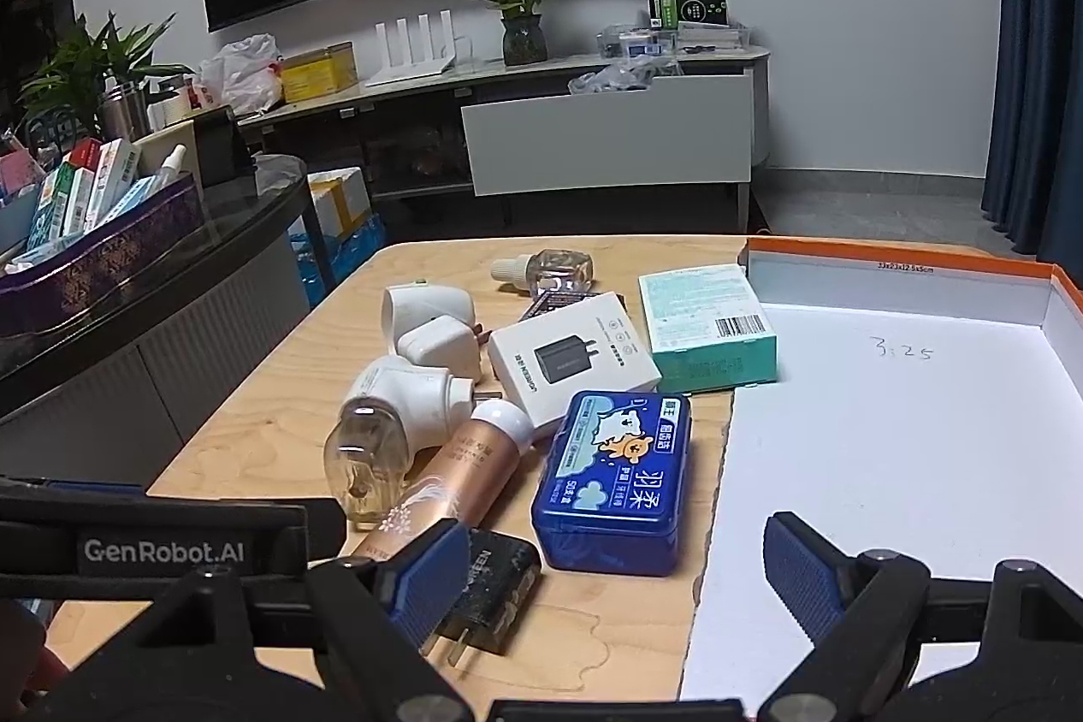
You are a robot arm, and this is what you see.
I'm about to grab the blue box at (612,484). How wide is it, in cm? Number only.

5.7

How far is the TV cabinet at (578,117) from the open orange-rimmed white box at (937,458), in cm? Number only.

111.7

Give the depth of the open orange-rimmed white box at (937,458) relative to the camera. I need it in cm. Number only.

29.1

